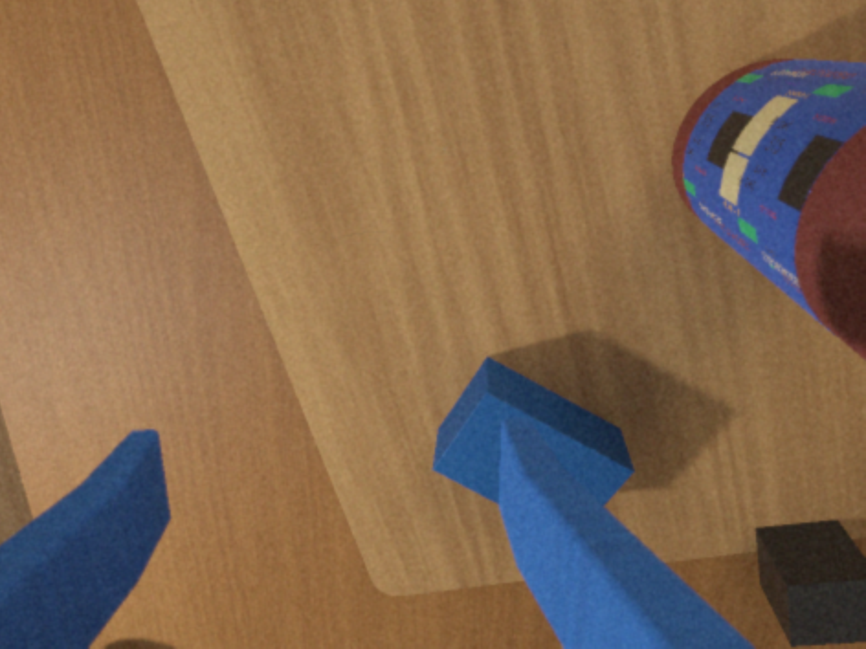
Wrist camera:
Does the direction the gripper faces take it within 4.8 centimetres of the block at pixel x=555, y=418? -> no
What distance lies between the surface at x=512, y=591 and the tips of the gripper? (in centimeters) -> 22.8 centimetres
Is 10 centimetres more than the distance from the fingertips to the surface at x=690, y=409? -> no
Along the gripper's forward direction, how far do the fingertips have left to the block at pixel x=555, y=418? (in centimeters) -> 11.3 centimetres
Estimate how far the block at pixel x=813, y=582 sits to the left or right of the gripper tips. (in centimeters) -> right by 17.1 centimetres
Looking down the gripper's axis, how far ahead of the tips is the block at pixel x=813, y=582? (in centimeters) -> 9.2 centimetres
